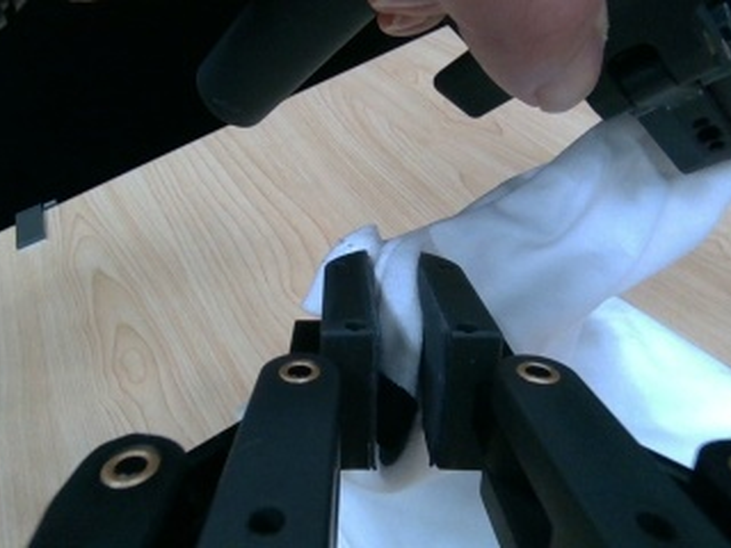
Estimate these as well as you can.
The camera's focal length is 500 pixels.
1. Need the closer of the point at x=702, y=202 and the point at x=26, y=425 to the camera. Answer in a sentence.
Measured from the camera, the closer of the point at x=702, y=202 and the point at x=26, y=425 is the point at x=702, y=202.
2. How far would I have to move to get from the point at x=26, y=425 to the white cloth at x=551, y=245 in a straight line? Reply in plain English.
Straight-line distance, the point at x=26, y=425 to the white cloth at x=551, y=245: 26.7 centimeters.
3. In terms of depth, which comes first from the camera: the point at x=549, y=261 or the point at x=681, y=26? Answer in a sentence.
From the camera's viewpoint, the closer of the point at x=549, y=261 and the point at x=681, y=26 is the point at x=681, y=26.
